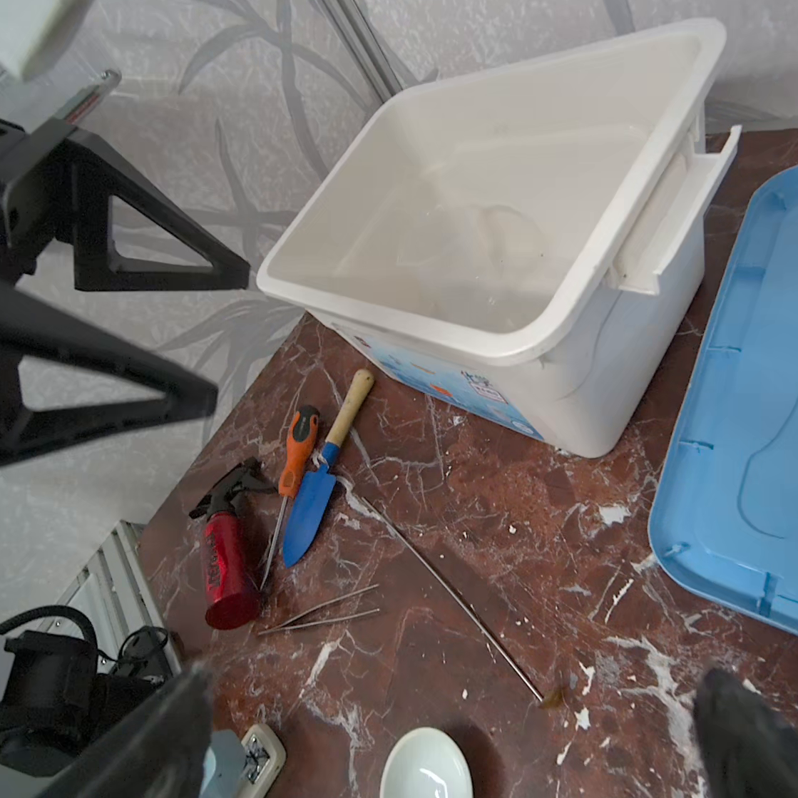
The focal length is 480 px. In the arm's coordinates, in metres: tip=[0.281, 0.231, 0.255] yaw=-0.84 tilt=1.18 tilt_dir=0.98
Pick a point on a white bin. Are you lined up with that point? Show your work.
White bin: pixel (580, 405)
Going straight down, the gripper lands at: (665, 759)
Error right in the picture ≈ 0.009 m (as if seen from straight overhead; perspective puts the point's pixel left of the landing spot)
Error up in the picture ≈ 0.168 m
Picture right, in the arm's axes = (cos(yaw), sin(yaw)) = (cos(-0.84), sin(-0.84)) = (0.667, -0.745)
Picture up, in the arm's axes = (-sin(yaw), cos(yaw)) = (0.745, 0.667)
Move = error right * picture right + error up * picture up = 0.009 * (0.667, -0.745) + 0.168 * (0.745, 0.667) = (0.131, 0.105) m
New position = tip + move = (0.281, 0.231) + (0.131, 0.105) = (0.412, 0.336) m
Distance to move = sqrt(0.131^2 + 0.105^2) = 0.168 m
Lined up (within 0.02 m)? 0.168 >= 0.02, so no
